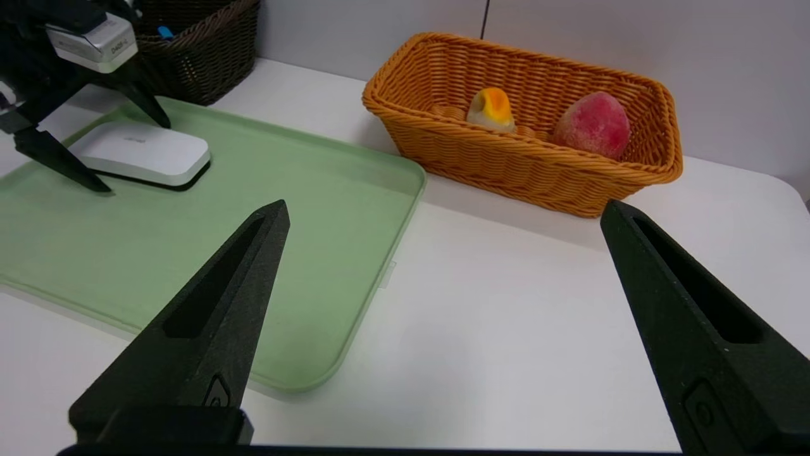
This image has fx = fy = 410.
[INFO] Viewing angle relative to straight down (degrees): 44 degrees
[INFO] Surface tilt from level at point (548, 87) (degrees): 77 degrees
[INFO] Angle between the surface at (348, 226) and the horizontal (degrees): 1 degree
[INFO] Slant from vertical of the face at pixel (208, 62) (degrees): 16 degrees
